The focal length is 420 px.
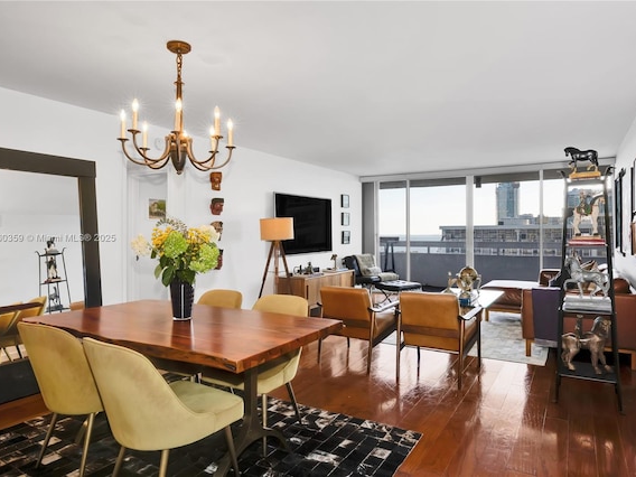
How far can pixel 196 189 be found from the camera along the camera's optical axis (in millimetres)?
5195

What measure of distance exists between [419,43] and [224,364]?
2.15 meters

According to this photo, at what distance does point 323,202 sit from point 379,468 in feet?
18.3

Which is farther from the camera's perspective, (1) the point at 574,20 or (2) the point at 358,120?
(2) the point at 358,120

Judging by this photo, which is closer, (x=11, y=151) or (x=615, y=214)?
(x=11, y=151)

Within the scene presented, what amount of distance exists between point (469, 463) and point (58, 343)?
229cm

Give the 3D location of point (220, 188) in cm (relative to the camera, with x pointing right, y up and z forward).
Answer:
(-126, 64, 545)

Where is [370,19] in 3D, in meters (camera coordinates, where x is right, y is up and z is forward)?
(0.28, 1.19, 2.29)

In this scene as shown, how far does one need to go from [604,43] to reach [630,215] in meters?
2.55

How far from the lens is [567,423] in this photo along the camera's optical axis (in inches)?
111

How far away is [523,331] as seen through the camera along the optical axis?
422 cm

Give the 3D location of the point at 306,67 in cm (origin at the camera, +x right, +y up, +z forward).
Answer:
(-8, 121, 299)

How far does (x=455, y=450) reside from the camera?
2504mm

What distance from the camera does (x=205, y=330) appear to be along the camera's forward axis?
2.38 m

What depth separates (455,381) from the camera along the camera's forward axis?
12.0 ft

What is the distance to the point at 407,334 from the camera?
373 centimetres

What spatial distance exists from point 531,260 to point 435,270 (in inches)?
76.7

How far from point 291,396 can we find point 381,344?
7.16 feet

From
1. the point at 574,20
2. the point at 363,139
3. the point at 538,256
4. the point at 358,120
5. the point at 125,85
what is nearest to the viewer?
the point at 574,20

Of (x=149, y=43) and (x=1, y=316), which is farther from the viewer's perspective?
(x=1, y=316)

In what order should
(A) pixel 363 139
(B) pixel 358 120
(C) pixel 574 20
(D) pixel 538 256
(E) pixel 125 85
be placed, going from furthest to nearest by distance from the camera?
(D) pixel 538 256 → (A) pixel 363 139 → (B) pixel 358 120 → (E) pixel 125 85 → (C) pixel 574 20

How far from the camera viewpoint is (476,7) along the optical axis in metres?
2.15

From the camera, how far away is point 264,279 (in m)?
5.86
